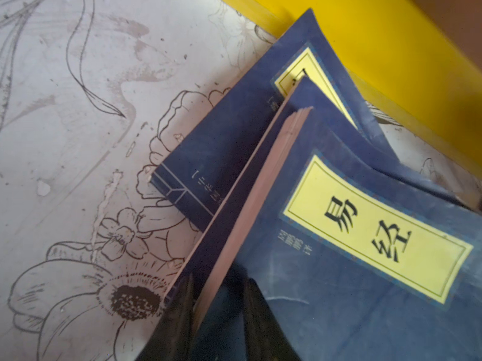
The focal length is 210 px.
### Which way should someone move the yellow label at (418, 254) so it appears centred left-to-right in the photo, with the camera unchanged?
[1] right
[2] left
[2] left

### Which side of the image would the yellow label move toward on its way to the top navy book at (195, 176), the left or the right?
[1] left
[2] right
[1] left

### For moving the top navy book to the yellow label, state the direction in the image: up or down.
[1] down
[2] up
[1] down

